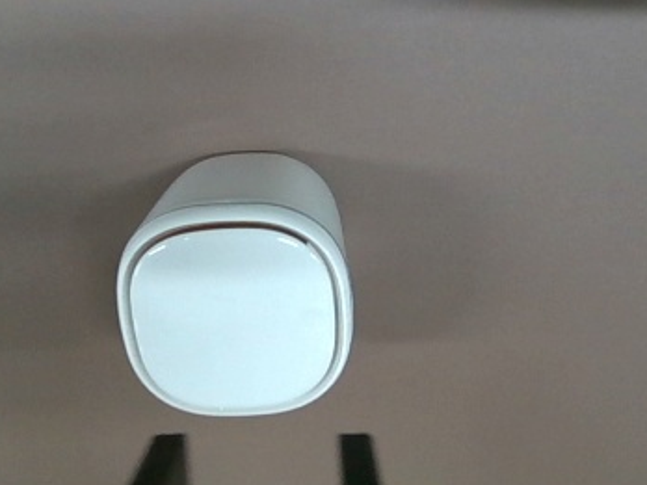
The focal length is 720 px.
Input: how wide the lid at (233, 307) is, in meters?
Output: Somewhere near 0.122 meters.
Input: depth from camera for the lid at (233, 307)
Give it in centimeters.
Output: It's about 40.2 centimeters away.
